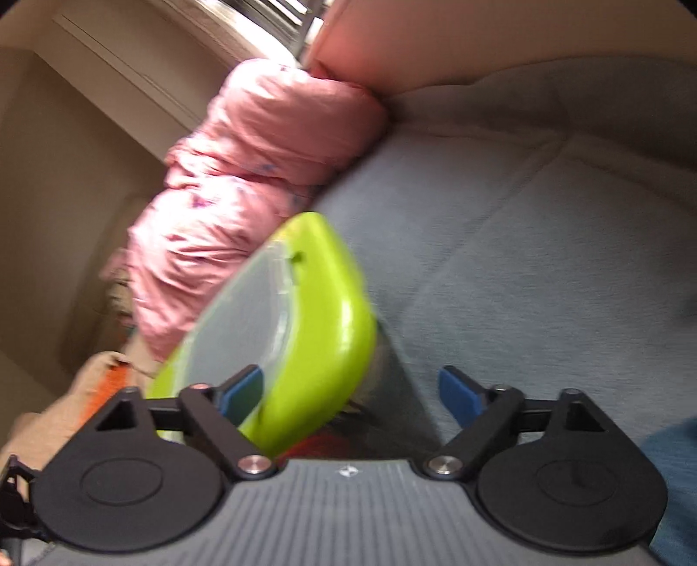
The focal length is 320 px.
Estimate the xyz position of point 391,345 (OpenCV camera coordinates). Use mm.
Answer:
(36, 46, 304)

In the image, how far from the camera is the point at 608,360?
140 mm

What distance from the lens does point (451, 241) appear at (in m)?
0.310

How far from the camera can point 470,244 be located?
0.283 metres

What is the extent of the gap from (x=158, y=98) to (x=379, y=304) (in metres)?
1.648

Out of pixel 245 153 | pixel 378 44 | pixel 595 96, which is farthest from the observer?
pixel 245 153

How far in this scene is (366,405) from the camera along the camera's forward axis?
0.286 m

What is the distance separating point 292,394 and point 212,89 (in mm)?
1669

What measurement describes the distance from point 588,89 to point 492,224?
0.177 m

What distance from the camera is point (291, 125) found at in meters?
0.631

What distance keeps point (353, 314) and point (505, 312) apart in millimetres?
130

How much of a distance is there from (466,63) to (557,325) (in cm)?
40.6

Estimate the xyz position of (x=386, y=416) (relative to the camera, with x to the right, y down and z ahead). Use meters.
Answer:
(0.028, 0.101, 0.260)

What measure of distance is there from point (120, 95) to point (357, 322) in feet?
6.157

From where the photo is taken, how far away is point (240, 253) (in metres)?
0.683

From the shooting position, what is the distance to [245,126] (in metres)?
0.641

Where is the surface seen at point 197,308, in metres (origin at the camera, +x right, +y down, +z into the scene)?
(-0.335, 0.026, 0.647)

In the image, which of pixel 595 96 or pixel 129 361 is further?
pixel 129 361

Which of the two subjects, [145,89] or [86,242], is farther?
[86,242]

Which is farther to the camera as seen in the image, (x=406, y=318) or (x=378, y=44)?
(x=378, y=44)

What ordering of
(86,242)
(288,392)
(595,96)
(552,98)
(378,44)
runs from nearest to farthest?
(288,392) < (595,96) < (552,98) < (378,44) < (86,242)

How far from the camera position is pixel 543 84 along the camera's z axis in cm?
25.0

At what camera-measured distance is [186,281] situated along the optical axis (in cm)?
61.5
